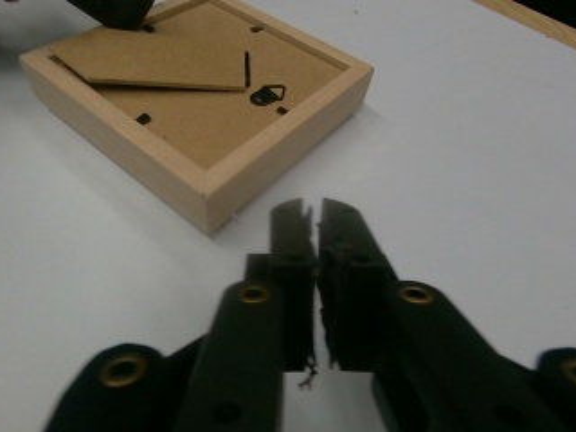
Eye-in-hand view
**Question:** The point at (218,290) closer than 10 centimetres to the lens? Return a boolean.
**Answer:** false

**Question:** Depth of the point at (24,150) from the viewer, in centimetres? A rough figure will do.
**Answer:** I'd say 17 centimetres.

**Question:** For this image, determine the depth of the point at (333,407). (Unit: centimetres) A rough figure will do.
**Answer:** Estimated at 13 centimetres.

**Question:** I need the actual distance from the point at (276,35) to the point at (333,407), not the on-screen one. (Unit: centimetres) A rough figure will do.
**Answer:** Straight line: 18 centimetres.

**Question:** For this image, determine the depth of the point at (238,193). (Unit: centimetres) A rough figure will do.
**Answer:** 16 centimetres or so.

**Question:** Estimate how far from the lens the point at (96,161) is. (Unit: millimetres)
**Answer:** I'd say 176 millimetres.

